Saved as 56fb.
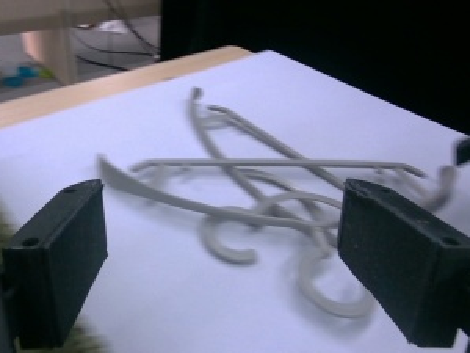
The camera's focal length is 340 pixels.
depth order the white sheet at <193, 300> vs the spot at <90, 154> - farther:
The spot at <90, 154>.
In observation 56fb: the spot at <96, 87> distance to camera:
20.8 inches.
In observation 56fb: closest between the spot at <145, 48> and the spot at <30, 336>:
The spot at <30, 336>.
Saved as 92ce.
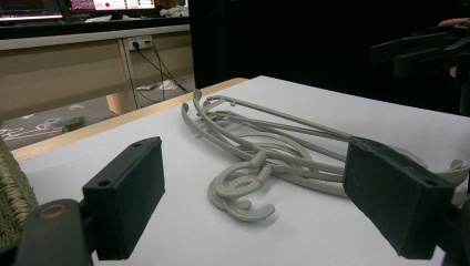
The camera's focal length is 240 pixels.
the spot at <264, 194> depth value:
11.6 inches.
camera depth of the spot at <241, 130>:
17.2 inches.
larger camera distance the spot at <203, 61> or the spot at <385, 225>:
The spot at <203, 61>.
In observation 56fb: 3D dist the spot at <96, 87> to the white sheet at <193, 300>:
15.9 inches.
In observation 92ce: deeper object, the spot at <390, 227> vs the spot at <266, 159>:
The spot at <266, 159>.
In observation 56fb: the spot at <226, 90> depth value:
21.7 inches.
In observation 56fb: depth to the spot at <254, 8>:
49.4 inches.
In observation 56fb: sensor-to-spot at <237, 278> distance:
11.6 inches.
